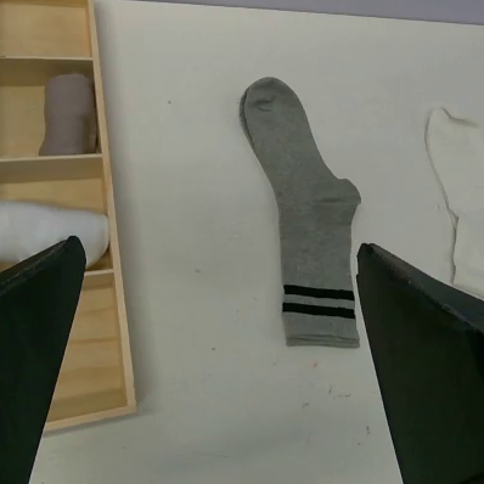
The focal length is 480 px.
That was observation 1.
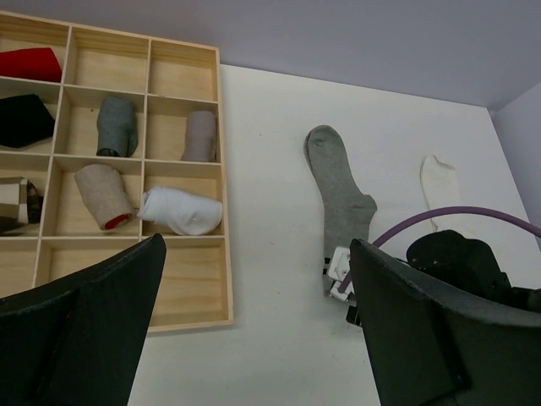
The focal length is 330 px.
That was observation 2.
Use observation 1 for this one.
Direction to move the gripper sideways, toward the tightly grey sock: right.
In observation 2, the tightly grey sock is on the left.
